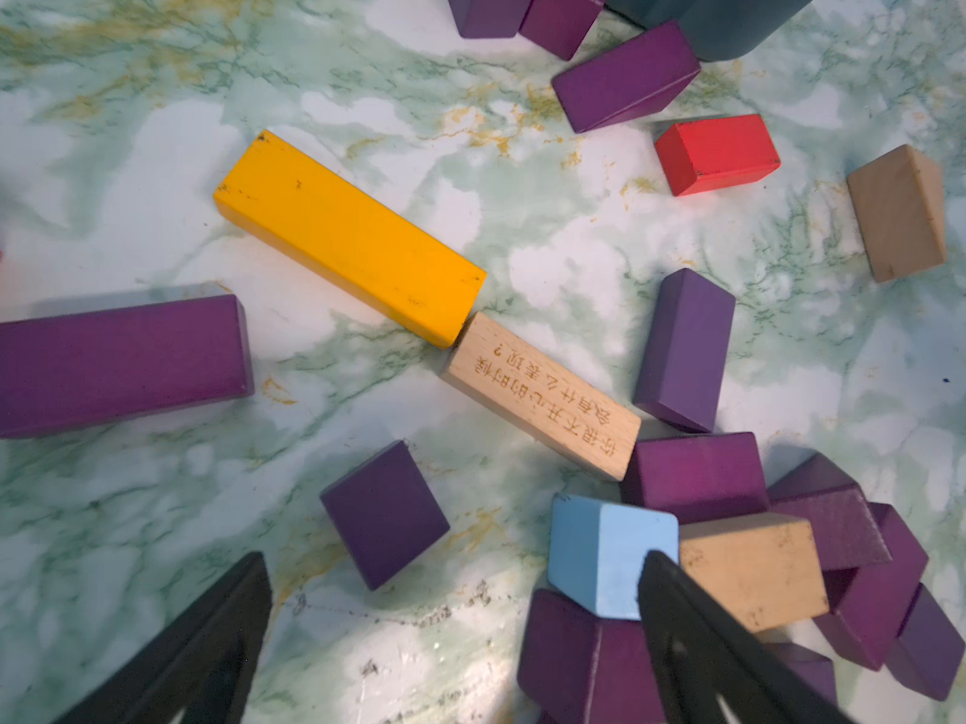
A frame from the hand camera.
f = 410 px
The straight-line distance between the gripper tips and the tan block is 70 mm.
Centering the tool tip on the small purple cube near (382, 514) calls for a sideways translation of 20 mm left.
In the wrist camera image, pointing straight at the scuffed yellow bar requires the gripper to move up.
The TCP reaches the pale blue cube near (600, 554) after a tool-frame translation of 47 mm right, 23 mm down and 21 mm forward.
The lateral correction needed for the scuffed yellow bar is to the left.
